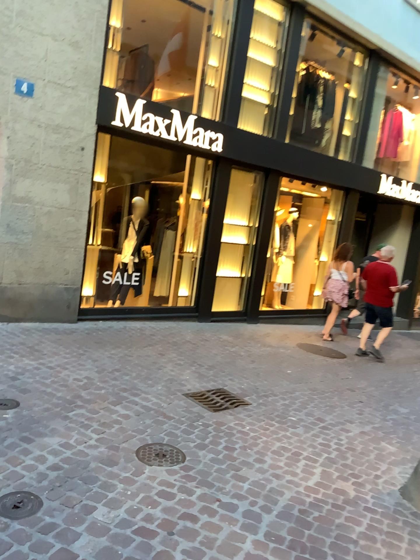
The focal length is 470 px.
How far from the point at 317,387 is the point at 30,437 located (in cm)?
287

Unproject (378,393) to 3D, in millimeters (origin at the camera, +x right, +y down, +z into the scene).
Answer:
(1716, 1216, 4719)

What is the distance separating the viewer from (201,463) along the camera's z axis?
272cm

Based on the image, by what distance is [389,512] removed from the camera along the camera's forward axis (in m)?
2.47

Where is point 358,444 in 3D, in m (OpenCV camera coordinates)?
(1.09, 1.24, 3.39)

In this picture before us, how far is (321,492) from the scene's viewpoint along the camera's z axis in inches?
101

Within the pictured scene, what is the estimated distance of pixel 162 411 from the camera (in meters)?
3.44

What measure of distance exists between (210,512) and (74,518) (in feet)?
2.05

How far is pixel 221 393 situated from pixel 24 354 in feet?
5.81

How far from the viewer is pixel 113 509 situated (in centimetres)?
213

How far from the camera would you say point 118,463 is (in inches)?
101

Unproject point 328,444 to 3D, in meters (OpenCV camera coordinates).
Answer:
(0.85, 1.21, 3.31)

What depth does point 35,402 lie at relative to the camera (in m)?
3.17

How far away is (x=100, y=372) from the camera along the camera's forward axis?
4.05 m

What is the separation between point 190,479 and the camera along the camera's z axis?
252 cm
